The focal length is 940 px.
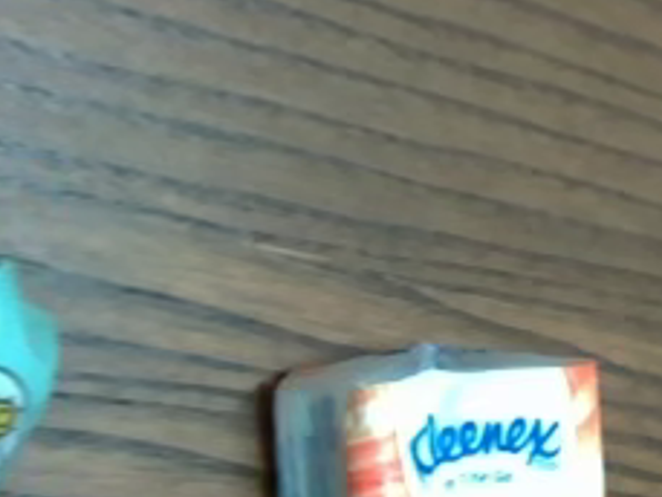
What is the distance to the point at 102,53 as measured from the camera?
0.141 m

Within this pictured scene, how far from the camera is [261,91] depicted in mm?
154

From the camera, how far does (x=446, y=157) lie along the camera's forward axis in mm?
172

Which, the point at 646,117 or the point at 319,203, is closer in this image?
the point at 319,203

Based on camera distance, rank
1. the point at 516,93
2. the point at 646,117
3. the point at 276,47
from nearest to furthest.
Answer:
the point at 276,47 < the point at 516,93 < the point at 646,117

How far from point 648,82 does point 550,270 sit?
0.177ft

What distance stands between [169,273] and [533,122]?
8.2 cm

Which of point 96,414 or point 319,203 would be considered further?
point 319,203

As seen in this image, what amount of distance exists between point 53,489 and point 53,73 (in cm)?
5.7

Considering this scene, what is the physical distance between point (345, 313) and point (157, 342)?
3.3 centimetres

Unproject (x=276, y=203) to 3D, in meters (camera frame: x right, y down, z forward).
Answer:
(-0.008, -0.007, 0.153)

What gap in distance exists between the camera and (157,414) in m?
0.139

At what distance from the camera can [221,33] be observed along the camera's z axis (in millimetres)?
151

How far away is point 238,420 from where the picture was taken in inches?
5.71

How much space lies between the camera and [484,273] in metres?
0.174

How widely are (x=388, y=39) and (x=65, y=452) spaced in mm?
88

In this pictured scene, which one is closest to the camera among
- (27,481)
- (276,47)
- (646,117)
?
(27,481)

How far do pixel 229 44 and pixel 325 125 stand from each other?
0.066 ft

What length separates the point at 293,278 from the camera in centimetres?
15.3

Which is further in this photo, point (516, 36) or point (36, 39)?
point (516, 36)

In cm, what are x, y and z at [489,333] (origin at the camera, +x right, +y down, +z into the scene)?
(3.0, 1.6, 17.3)

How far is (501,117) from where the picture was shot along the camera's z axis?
180 millimetres

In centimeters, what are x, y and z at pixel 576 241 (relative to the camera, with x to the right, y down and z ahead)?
(5.1, -0.1, 18.8)
